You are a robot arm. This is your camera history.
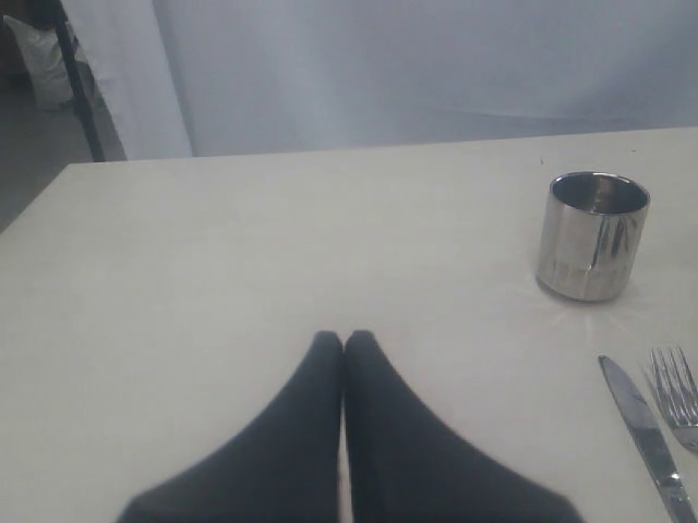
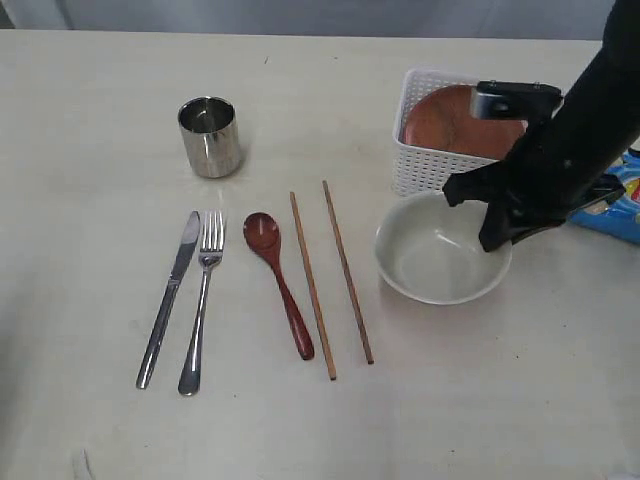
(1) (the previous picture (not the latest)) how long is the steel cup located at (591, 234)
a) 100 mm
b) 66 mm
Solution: a)
